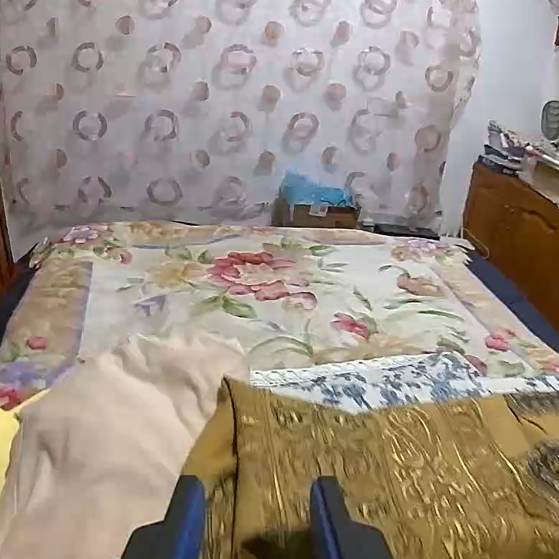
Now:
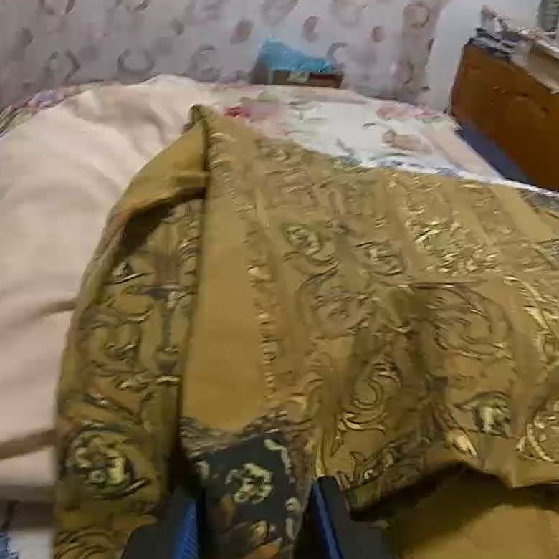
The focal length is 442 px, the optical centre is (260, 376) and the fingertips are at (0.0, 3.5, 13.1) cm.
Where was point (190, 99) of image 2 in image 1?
[220, 364]
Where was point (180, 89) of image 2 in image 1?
[211, 349]
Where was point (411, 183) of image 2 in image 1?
[403, 421]
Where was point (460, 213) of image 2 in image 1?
[443, 444]
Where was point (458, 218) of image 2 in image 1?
[441, 450]
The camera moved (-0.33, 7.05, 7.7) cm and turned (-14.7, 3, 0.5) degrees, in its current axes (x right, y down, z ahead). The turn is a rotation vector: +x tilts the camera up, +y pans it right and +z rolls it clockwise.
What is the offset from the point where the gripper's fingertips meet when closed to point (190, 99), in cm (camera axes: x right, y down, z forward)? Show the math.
Same point in image 1: (220, 364)
Lens distortion: too large to triangulate
Estimated depth ≈ 21.6 cm
Right of the camera ≈ -4.1 cm
Down from the camera ≈ -16.0 cm
From the fingertips = (right, down, depth) - fingertips = (-4.1, -16.0, 21.6) - (0.0, 3.5, 13.1) = (-4.1, -19.5, 8.5) cm
Would closing now pinch that exact spot? no
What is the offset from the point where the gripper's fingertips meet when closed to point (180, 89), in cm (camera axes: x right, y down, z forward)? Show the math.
Same point in image 1: (211, 349)
Lens distortion: too large to triangulate
Estimated depth ≈ 21.6 cm
Right of the camera ≈ -4.7 cm
Down from the camera ≈ -16.9 cm
From the fingertips = (right, down, depth) - fingertips = (-4.7, -16.9, 21.6) - (0.0, 3.5, 13.1) = (-4.7, -20.4, 8.5) cm
Would closing now pinch that exact spot? no
